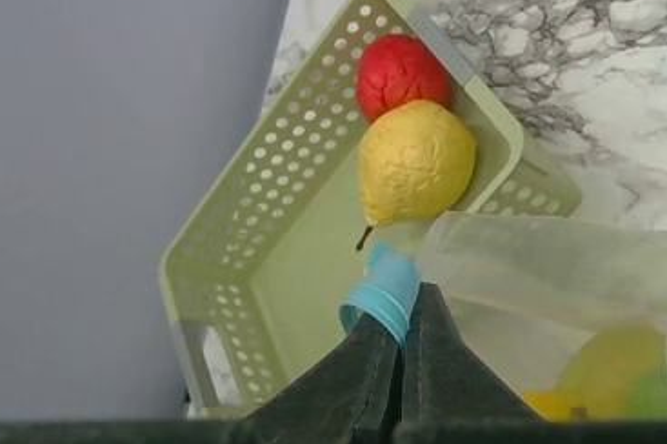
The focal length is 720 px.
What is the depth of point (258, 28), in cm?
74.8
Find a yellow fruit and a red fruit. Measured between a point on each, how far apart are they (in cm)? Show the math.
Yellow fruit: pixel (418, 150), depth: about 43.9 cm
Red fruit: pixel (397, 75), depth: about 47.6 cm
Gap in the image plane: about 5.5 cm
Depth gap = 47.6 - 43.9 = 3.7 cm
Distance = sqrt(gap in the image plane^2 + depth gap^2) = sqrt(5.5^2 + 3.7^2) = 6.6 cm
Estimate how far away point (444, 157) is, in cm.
44.2
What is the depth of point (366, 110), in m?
0.49
